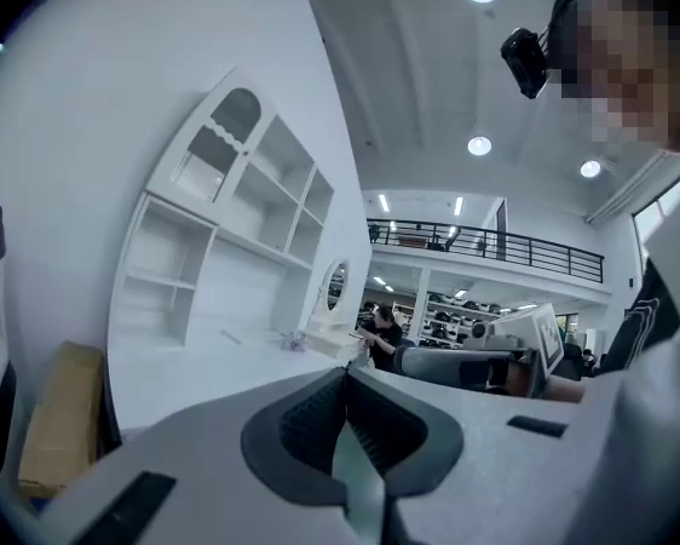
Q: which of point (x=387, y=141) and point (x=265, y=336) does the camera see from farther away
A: point (x=387, y=141)
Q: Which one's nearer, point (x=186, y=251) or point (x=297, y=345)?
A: point (x=186, y=251)
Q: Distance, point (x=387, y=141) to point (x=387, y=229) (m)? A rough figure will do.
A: 2.47 meters
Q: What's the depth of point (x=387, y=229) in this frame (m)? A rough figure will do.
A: 4.93 meters
